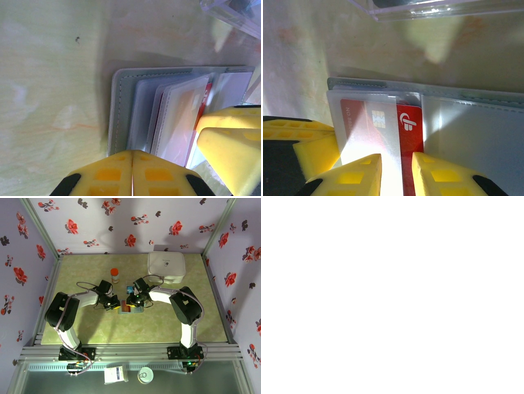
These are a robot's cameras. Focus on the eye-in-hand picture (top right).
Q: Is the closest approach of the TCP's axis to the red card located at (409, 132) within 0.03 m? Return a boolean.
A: True
